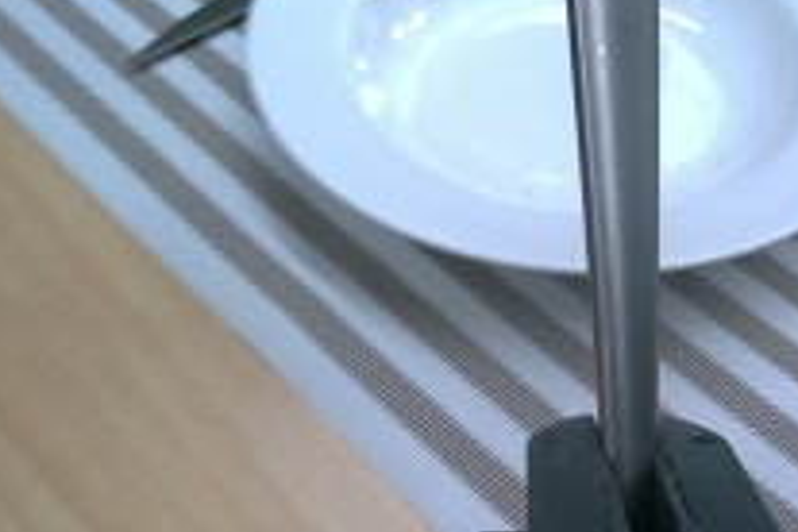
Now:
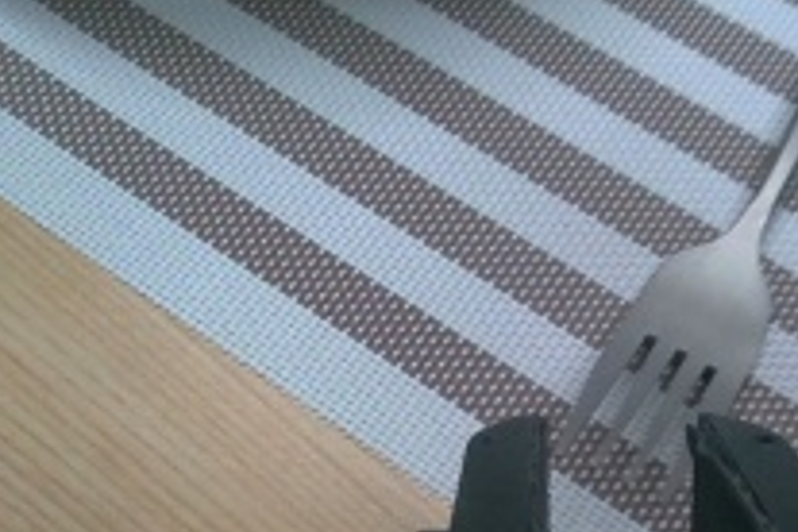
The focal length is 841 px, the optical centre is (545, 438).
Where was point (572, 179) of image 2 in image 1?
hidden
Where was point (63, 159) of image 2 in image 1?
[369, 402]
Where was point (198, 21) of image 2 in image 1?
[470, 321]
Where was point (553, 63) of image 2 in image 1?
[707, 385]
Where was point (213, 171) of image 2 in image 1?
[467, 425]
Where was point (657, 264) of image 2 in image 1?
out of view
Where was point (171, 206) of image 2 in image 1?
[436, 445]
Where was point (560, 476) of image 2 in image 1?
out of view
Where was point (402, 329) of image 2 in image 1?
out of view
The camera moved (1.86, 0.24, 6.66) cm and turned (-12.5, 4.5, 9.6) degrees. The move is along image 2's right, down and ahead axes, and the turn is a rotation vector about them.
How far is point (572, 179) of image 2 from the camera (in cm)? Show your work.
In image 1: hidden, so can't triangulate
Depth by eye ≈ 16.2 cm
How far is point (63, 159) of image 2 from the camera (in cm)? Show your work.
In image 1: (369, 402)
Lens distortion: small
Corrected for the turn = (369, 402) rotated by (12.5, -4.5, -9.6) degrees = (273, 249)
Parallax in x = 273 - 63 = 210 px
Pixels from centre = 273 - 545 = -272 px
Depth = (focal length * move right - pixels from centre * move ahead) / parallax = (841 * 1.86 - (-272) * 6.66) / 210 = (1564.26 - (-1811.52)) / 210 = 3375.78 / 210 = 16.1 cm
